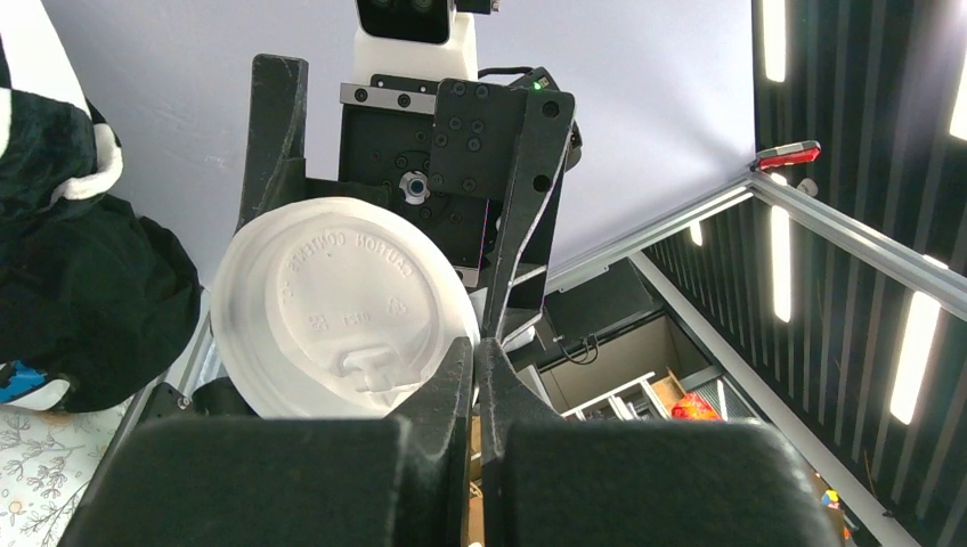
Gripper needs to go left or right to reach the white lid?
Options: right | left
left
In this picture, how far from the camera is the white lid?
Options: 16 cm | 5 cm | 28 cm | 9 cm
16 cm
